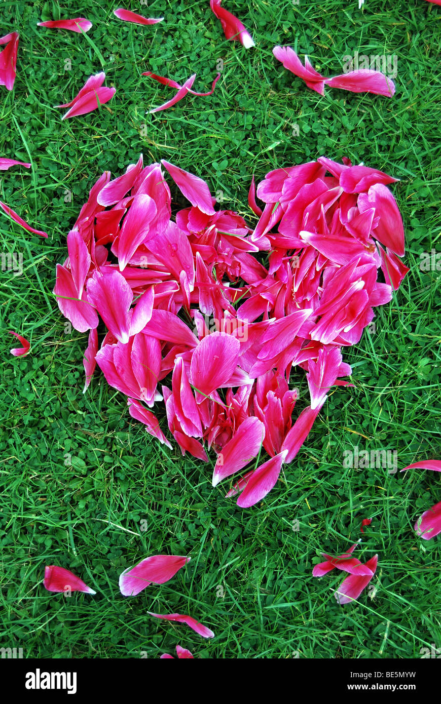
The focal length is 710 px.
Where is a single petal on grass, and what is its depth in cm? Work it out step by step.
Location: (240, 449)
Edges: (213, 485), (260, 421)
Span in the image = sqrt((260 - 213)**2 + (485 - 421)**2) = 79 px
Physical span ~ 6.3 cm
Depth = focal length * physical span / span in the image = 710 * 6.3 / 79 = 56.6 cm
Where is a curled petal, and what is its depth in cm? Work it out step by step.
Location: (150, 573)
Edges: (119, 586), (189, 557)
Span in the image = sqrt((189 - 119)**2 + (586 - 557)**2) = 76 px
Physical span ~ 6.0 cm
Depth = focal length * physical span / span in the image = 710 * 6.0 / 76 = 56.1 cm
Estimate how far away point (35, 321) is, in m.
0.588
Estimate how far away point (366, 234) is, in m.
0.570
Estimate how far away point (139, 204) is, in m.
0.553
